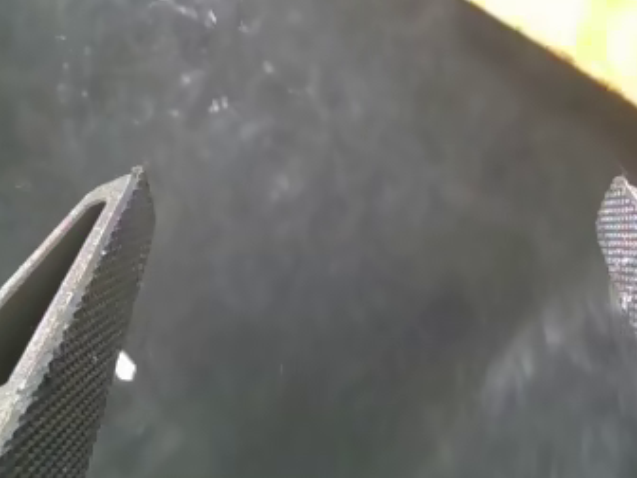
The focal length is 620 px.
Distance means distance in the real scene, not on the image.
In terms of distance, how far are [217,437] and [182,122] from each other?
0.175 m

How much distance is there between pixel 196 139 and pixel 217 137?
0.012 m

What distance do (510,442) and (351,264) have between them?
10.6 cm

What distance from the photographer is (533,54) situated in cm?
32.1

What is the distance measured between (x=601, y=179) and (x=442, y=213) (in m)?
0.076

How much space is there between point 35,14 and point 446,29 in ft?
0.902

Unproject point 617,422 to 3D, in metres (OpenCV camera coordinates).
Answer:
(0.122, 0.074, 0.249)

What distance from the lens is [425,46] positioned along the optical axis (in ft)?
1.104

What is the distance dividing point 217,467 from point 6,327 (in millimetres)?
205

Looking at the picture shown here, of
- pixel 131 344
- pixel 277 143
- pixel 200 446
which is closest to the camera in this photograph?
pixel 200 446

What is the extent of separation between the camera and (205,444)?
283 millimetres

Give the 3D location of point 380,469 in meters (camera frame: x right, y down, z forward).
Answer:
(0.026, 0.098, 0.262)

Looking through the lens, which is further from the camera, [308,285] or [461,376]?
[308,285]

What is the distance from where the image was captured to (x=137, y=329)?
31.2 cm

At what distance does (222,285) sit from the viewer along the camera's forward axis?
0.310m

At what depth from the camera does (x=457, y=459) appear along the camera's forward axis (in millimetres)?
257

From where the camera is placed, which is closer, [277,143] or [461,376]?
[461,376]

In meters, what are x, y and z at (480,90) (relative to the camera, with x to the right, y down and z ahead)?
(0.085, -0.078, 0.320)

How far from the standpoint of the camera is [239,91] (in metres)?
0.352

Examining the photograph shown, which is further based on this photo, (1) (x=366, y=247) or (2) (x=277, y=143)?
(2) (x=277, y=143)

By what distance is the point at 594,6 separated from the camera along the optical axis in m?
0.271

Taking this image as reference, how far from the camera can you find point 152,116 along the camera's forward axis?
0.360 metres

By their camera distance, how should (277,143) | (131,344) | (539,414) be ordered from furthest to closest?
(277,143) > (131,344) > (539,414)
